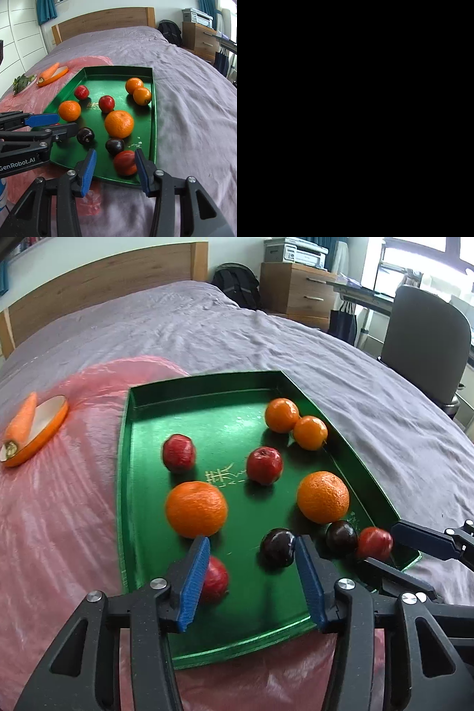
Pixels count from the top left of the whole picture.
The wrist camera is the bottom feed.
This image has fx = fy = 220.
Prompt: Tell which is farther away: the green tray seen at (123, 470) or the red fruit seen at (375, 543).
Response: the green tray

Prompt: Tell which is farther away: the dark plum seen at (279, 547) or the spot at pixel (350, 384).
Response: the spot at pixel (350, 384)

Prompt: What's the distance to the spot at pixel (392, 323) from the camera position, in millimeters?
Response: 643 millimeters

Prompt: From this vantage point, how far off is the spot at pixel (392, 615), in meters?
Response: 0.056 meters

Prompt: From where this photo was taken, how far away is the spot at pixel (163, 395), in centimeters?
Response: 27.8 centimeters

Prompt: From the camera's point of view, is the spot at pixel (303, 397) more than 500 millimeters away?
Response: no

